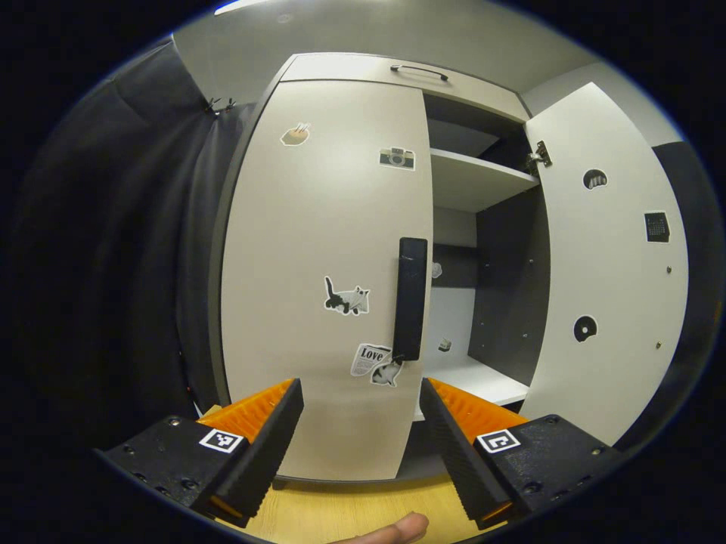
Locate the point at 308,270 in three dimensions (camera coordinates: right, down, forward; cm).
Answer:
(-6.0, -0.2, 26.2)

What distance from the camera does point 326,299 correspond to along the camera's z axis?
0.864 ft

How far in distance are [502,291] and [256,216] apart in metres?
0.501

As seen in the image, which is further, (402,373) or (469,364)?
(469,364)

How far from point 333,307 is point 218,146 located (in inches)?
34.23

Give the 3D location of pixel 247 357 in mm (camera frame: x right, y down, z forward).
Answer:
(-139, 117, 252)

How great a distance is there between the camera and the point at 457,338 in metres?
0.598

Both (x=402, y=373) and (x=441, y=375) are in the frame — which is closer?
(x=402, y=373)

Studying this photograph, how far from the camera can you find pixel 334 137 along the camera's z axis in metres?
0.272

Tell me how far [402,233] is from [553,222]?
10.88 inches

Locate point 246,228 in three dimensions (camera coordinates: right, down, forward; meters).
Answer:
(-0.135, -0.058, 0.254)

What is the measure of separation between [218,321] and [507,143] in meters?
0.655

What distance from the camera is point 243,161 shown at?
257mm

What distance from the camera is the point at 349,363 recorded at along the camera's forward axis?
266 millimetres

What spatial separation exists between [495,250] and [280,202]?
1.571ft

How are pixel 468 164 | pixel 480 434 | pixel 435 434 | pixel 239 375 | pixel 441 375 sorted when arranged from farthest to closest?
pixel 441 375, pixel 468 164, pixel 239 375, pixel 435 434, pixel 480 434

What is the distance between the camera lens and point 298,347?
0.259 meters

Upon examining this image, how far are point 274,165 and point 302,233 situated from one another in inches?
4.40

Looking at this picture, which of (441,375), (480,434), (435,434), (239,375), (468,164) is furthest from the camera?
(441,375)

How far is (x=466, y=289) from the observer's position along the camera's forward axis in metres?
0.598

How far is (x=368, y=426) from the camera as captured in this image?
27.2cm

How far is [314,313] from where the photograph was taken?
262mm

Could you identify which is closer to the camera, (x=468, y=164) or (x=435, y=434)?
(x=435, y=434)
